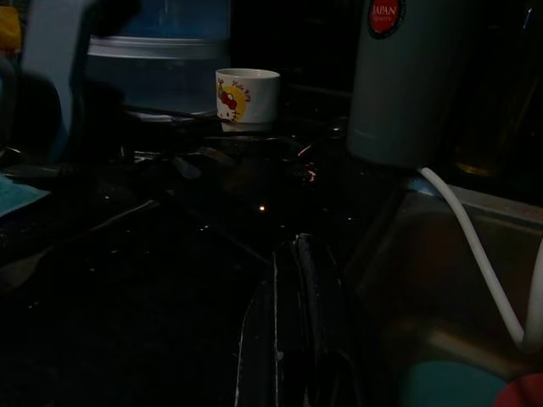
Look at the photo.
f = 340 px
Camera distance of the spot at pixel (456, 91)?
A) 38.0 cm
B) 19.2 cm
A
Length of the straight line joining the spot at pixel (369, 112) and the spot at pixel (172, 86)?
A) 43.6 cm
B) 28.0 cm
B
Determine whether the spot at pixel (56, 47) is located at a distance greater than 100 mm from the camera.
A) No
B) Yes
B
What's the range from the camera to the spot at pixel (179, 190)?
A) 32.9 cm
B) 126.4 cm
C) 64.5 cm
A
